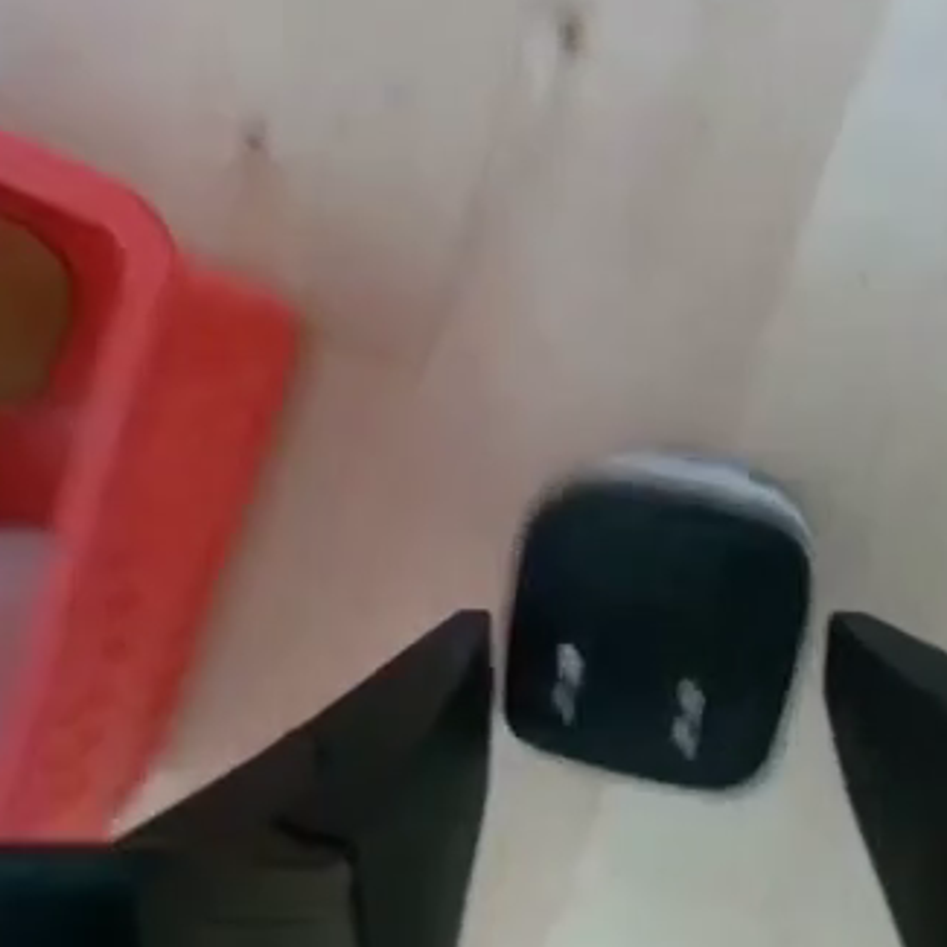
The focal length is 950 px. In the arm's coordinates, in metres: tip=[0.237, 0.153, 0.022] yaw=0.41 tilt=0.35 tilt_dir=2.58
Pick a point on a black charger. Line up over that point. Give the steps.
Black charger: pixel (665, 642)
Going straight down, the gripper lands at: (657, 644)
Offset right in the picture ≈ 0.001 m
Offset up in the picture ≈ 0.003 m
Picture right, in the arm's axes = (cos(yaw), sin(yaw)) = (cos(0.41), sin(0.41)) = (0.917, 0.399)
Picture up, in the arm's axes = (-sin(yaw), cos(yaw)) = (-0.399, 0.917)
Move = offset right × picture right + offset up × picture up = 0.001 × (0.917, 0.399) + 0.003 × (-0.399, 0.917) = (0.000, 0.003) m
New position = tip + move = (0.237, 0.153) + (0.000, 0.003) = (0.237, 0.156) m
Distance to move = √(0.000² + 0.003²) = 0.003 m
Already lined up (within 0.02 m)? 0.003 < 0.02, so yes
